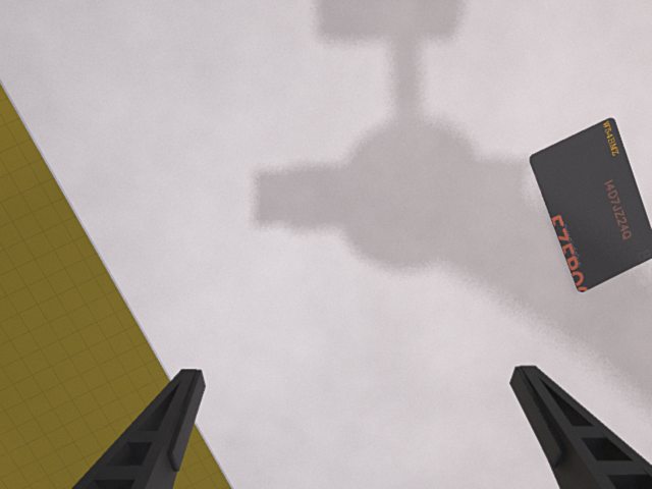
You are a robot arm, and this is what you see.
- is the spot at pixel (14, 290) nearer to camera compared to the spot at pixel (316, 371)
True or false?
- False
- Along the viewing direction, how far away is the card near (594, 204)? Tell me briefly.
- The card near (594, 204) is at a depth of 221 millimeters.
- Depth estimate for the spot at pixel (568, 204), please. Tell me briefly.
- The depth of the spot at pixel (568, 204) is 220 millimeters.
